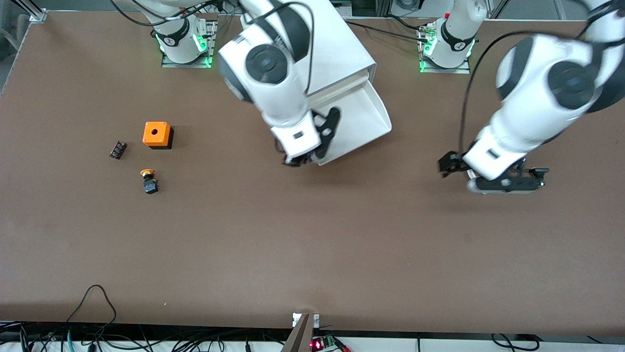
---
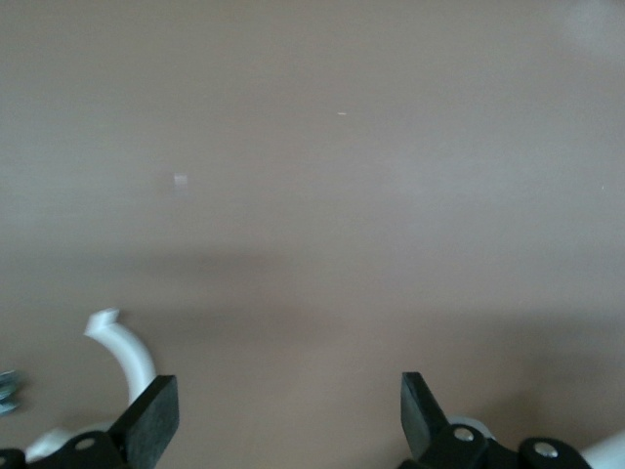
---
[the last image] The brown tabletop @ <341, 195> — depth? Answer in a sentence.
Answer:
The depth of the brown tabletop @ <341, 195> is 45.0 cm.
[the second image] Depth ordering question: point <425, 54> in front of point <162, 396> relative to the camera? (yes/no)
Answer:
no
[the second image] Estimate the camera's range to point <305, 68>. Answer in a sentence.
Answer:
The range from the camera to point <305, 68> is 43.7 cm.
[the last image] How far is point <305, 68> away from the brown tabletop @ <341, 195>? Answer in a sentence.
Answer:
Measured in 3D, the distance from point <305, 68> to the brown tabletop @ <341, 195> is 15.3 cm.
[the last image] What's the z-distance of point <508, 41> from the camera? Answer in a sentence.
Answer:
Point <508, 41> has a depth from the camera of 43.6 cm.
